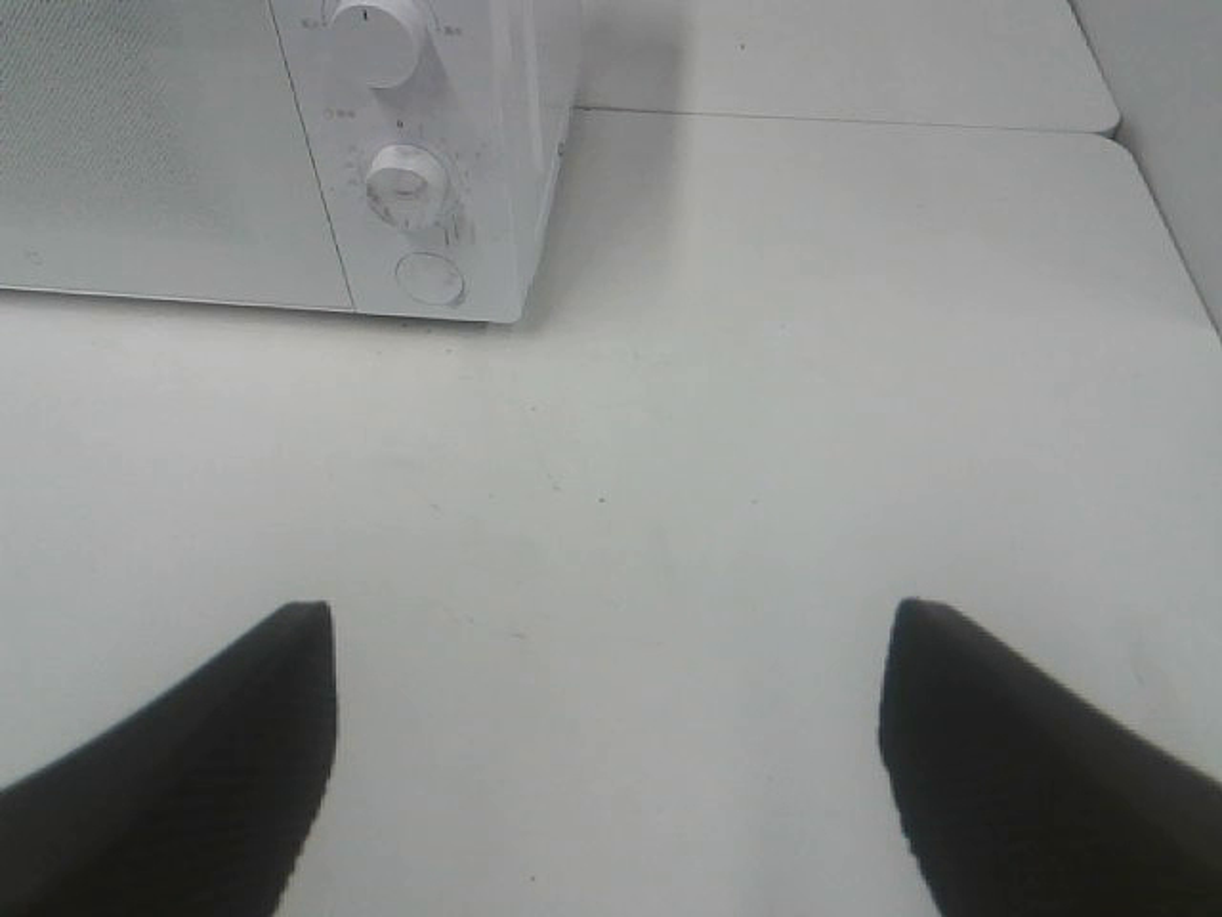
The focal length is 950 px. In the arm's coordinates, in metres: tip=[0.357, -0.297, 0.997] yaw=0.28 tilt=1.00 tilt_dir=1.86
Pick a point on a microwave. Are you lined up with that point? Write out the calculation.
Microwave: at (291, 153)
Spot straight below the gripper: below the image
Gap right in the image ≈ -0.146 m
Gap up in the image ≈ 0.324 m
Image right, in the arm's axes = (cos(yaw), sin(yaw)) = (cos(0.28), sin(0.28)) = (0.961, 0.276)
Image up, in the arm's axes = (-sin(yaw), cos(yaw)) = (-0.276, 0.961)
Move = gap right × image right + gap up × image up = -0.146 × (0.961, 0.276) + 0.324 × (-0.276, 0.961) = (-0.230, 0.271) m
New position = tip + move = (0.357, -0.297) + (-0.230, 0.271) = (0.127, -0.026) m
Length of the move = √((-0.230)² + 0.271²) = 0.355 m
Lined up (within 0.02 m)? 0.355 ≥ 0.02, so no
